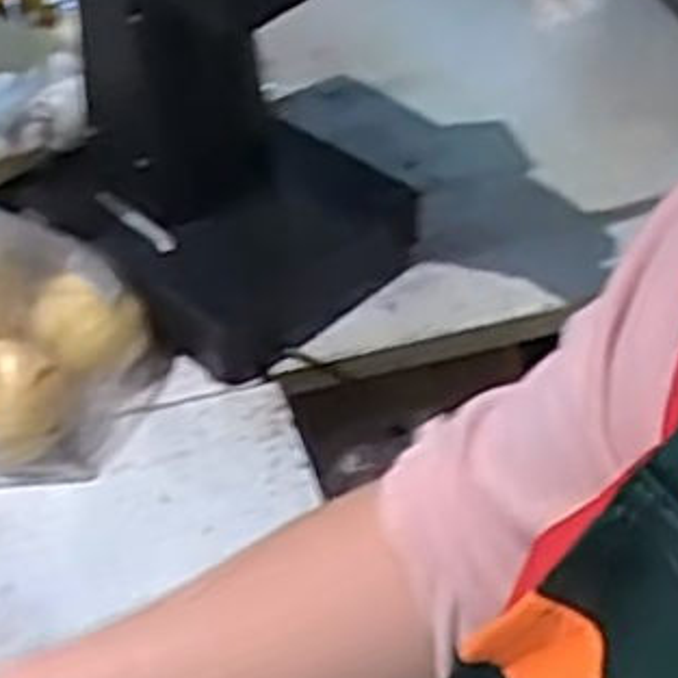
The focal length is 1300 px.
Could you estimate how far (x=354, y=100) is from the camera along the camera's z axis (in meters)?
1.166

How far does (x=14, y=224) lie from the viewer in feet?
2.840

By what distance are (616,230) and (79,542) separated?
472 millimetres

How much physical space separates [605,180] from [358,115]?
0.214 m

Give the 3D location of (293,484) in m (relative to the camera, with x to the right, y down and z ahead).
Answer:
(-0.031, 0.097, 0.864)

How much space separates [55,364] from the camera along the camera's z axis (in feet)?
2.850

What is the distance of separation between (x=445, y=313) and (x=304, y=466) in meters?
0.173

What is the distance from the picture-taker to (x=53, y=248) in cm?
89.0

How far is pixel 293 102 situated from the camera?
1.142m

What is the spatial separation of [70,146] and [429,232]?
28.2 cm

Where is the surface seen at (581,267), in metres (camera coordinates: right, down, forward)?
(0.179, -0.051, 0.998)

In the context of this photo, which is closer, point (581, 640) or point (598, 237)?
point (581, 640)

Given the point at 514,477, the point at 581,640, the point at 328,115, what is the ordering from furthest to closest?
the point at 328,115
the point at 514,477
the point at 581,640

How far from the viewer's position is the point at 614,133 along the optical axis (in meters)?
1.129

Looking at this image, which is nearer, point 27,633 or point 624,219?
point 27,633

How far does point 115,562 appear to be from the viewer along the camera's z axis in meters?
0.814

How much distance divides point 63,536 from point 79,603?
2.05 inches

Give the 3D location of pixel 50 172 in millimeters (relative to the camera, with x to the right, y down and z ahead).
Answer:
(-210, -121, 947)

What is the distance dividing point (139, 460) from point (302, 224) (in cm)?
22.0

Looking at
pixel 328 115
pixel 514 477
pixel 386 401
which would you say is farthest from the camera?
pixel 328 115

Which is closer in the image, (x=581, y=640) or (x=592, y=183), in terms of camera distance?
(x=581, y=640)

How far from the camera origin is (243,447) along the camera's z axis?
0.880 metres

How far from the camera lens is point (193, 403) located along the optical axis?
0.910 metres
